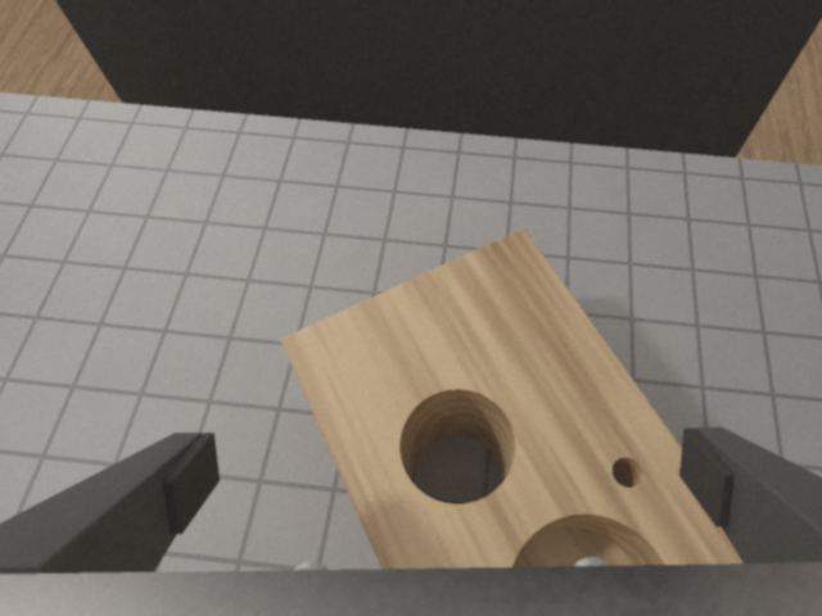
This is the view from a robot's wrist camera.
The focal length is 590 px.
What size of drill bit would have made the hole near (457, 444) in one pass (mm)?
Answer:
34
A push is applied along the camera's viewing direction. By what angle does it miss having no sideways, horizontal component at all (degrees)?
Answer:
28
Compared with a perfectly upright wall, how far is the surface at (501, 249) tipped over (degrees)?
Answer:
90
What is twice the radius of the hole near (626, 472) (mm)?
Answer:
9
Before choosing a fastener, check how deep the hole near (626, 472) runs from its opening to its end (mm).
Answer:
16
